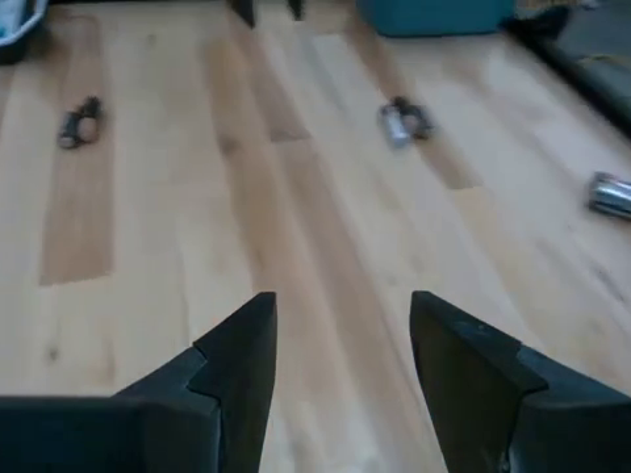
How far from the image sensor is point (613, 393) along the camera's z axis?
0.201 feet

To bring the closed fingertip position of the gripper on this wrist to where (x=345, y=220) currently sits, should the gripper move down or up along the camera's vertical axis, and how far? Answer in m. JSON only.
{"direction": "up", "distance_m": 0.032}

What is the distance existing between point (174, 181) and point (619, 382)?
13.19 inches

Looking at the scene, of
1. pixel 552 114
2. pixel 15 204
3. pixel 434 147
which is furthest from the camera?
pixel 552 114

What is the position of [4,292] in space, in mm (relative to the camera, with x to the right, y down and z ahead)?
(-195, 35, 257)

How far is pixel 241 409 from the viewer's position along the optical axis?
71 mm

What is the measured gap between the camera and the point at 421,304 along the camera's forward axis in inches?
3.85

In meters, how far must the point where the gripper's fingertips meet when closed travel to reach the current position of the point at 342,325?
0.165

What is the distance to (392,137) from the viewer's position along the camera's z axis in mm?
392

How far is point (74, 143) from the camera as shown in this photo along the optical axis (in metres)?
0.340

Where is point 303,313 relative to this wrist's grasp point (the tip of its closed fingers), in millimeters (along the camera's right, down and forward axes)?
(-15, 30, 163)

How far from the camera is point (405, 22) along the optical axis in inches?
19.78

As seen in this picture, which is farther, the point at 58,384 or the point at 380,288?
the point at 380,288

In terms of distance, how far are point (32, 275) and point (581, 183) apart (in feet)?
1.459

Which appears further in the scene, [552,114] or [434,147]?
[552,114]

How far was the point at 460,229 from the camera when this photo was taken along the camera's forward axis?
1.097ft

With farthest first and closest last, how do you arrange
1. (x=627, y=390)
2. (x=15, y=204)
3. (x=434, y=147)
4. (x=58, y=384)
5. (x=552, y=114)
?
(x=552, y=114) > (x=434, y=147) > (x=15, y=204) > (x=627, y=390) > (x=58, y=384)

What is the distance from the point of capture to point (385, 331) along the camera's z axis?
0.271 meters

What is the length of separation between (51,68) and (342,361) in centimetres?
39.8

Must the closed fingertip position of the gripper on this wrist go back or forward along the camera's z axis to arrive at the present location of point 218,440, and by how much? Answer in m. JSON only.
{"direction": "back", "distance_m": 0.050}

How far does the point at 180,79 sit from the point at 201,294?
0.831ft

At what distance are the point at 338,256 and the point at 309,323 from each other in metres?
0.058

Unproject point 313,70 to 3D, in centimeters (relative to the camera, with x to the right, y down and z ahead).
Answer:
(-0.2, -17.8, 45.6)

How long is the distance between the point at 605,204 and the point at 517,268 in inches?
4.51

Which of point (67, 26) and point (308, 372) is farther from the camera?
point (67, 26)

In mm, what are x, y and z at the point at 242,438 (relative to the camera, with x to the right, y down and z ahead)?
(-13, 35, 72)

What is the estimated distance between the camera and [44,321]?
0.815 feet
